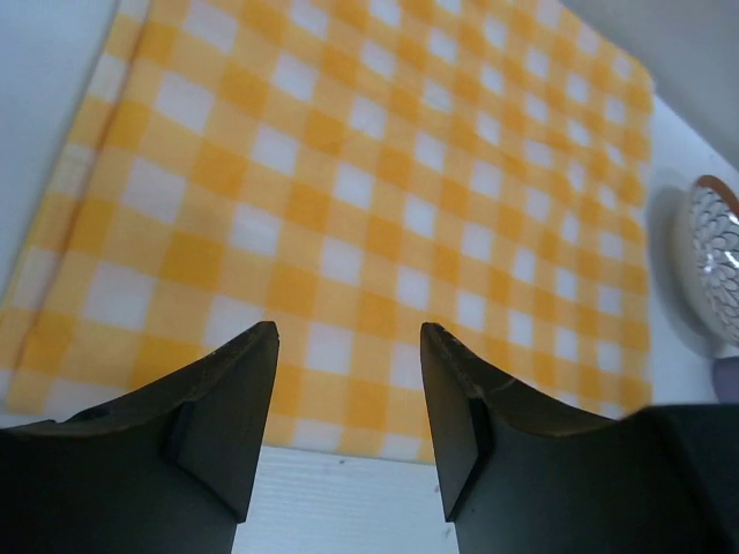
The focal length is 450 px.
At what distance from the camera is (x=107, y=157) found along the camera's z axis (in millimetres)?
196

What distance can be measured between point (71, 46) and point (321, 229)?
0.486 ft

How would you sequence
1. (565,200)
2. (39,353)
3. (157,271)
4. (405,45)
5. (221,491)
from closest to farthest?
(221,491), (39,353), (157,271), (405,45), (565,200)

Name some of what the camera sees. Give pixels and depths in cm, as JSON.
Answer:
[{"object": "cloth", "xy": [371, 197], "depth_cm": 28.1}]

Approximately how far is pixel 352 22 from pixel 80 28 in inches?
6.33

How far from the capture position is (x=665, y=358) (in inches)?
17.90

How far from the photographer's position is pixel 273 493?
0.730ft

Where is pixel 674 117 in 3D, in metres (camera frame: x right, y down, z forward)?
(0.405, -0.223, 0.599)

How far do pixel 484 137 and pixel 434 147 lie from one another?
5.3cm

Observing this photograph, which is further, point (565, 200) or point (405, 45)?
point (565, 200)

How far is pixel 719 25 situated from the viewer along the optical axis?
1.637ft

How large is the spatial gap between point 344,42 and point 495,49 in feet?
0.505

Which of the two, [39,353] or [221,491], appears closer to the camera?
[221,491]

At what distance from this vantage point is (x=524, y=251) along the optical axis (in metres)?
0.350

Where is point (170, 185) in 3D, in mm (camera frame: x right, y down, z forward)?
(-95, -46, 211)

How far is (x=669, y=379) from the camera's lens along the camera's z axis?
17.72 inches

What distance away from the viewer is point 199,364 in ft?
0.341

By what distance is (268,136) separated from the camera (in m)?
0.249
